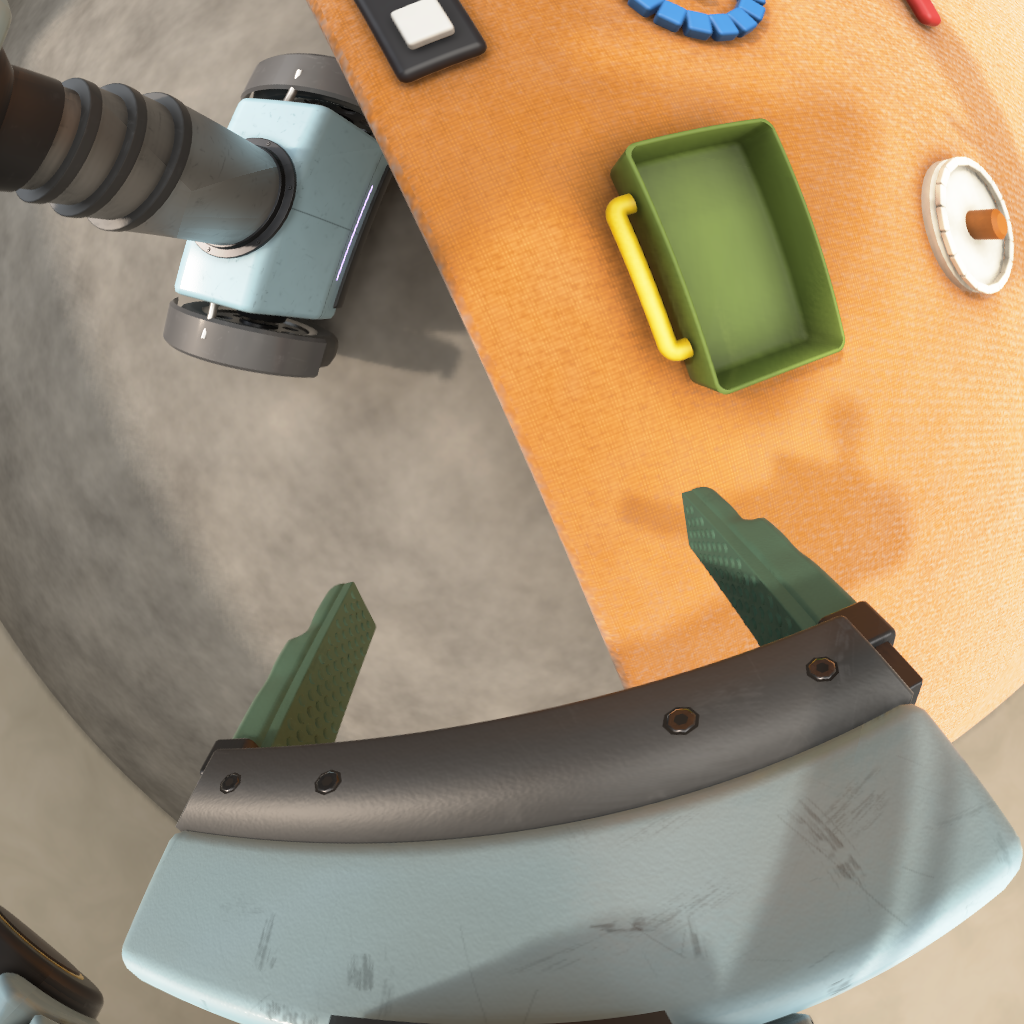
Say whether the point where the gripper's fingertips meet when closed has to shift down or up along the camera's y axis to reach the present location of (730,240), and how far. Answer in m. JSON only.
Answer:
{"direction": "up", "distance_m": 0.190}

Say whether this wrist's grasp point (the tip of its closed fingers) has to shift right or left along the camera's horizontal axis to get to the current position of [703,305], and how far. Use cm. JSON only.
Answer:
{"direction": "right", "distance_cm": 11.8}

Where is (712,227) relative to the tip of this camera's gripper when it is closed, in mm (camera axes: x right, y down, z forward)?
(123, -196, 91)

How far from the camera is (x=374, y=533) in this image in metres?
1.140

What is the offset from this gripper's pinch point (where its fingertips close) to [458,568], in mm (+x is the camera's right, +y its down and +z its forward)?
(-137, 124, 1028)

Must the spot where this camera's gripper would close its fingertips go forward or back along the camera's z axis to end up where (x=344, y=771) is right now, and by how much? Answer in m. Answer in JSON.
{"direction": "back", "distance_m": 0.092}

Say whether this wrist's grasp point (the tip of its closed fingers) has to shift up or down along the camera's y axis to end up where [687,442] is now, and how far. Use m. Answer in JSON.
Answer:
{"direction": "up", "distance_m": 0.064}

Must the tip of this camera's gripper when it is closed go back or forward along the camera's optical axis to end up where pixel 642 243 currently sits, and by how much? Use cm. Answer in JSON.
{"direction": "forward", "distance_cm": 9.2}

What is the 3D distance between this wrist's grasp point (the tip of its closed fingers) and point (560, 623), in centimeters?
114.0

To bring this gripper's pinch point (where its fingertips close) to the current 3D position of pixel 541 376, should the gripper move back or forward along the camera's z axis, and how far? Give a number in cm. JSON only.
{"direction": "forward", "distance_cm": 13.3}

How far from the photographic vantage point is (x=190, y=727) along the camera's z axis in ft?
4.828

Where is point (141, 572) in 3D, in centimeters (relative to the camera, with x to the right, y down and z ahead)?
(-118.6, 19.4, 118.9)

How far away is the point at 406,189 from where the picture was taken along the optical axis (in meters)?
0.241

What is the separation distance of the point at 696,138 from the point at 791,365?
0.475 ft

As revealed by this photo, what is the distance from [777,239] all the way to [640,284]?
0.117 metres

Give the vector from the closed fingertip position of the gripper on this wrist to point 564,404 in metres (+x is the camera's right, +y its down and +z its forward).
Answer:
(0.030, -0.085, 0.140)

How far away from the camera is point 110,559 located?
1.172m

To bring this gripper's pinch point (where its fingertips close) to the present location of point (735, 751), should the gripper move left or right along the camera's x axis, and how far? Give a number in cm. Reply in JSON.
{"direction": "right", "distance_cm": 2.3}

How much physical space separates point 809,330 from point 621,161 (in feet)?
0.548

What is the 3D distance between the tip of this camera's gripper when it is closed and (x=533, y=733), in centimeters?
9.3
